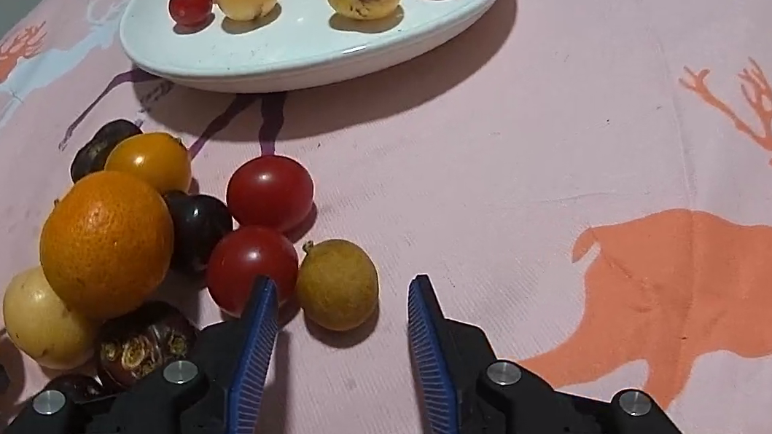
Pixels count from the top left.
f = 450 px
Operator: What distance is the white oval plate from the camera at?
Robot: 248 millimetres
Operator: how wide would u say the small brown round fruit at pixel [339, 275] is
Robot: 24 millimetres
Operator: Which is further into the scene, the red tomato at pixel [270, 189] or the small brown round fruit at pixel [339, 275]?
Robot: the red tomato
